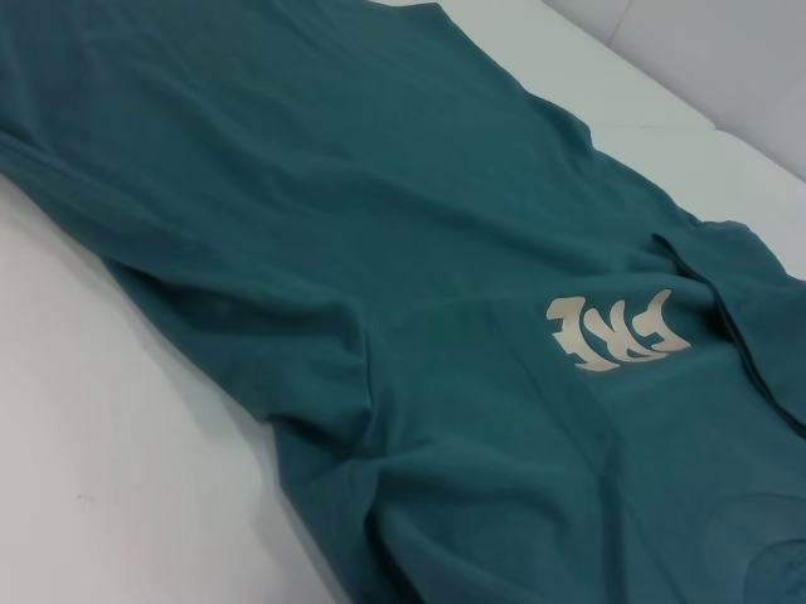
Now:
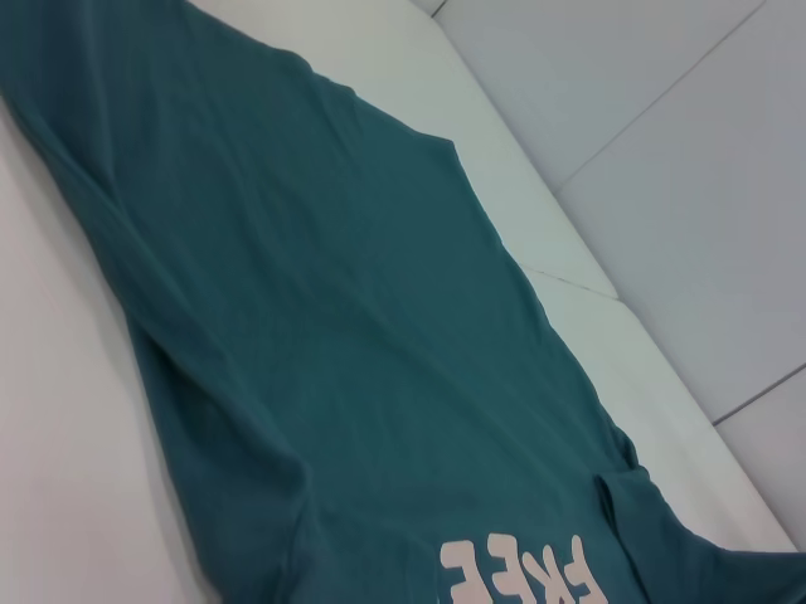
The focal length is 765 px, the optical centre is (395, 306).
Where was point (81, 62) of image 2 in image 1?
[33, 57]
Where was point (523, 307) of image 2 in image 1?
[603, 164]
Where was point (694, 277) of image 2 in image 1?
[792, 73]
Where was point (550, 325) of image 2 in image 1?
[642, 174]
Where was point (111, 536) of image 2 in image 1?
[173, 518]
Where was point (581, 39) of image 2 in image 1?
out of view
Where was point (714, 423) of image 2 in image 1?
out of view
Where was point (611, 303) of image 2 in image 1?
[707, 135]
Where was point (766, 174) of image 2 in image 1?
out of view
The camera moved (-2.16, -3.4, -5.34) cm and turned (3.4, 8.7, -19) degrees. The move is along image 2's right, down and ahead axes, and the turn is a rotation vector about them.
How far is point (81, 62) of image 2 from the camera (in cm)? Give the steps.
In image 1: (33, 57)
Lens distortion: small
Without the rotation = (33, 57) rotated by (-3.4, -8.7, 19) degrees = (-5, -41)
Disparity in y = -41 − 62 = -103 px
Pixels from centre = -41 − 306 = -347 px
Depth = (focal length × move down − pixels from centre × move ahead) / disparity = (765 × (-3.4) − (-347) × (-5.34)) / (-103) = (-2601 − 1852.98) / (-103) = -4453.98 / (-103) = 43.2 cm
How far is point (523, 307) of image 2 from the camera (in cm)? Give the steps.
In image 1: (603, 164)
Lens distortion: small
Without the rotation = (603, 164) rotated by (-3.4, -8.7, 19) degrees = (509, 267)
Disparity in y = 267 − 307 = -40 px
Pixels from centre = 267 − 306 = -39 px
Depth = (focal length × move down − pixels from centre × move ahead) / disparity = (765 × (-3.4) − (-39) × (-5.34)) / (-40) = (-2601 − 208.26) / (-40) = -2809.26 / (-40) = 70.2 cm
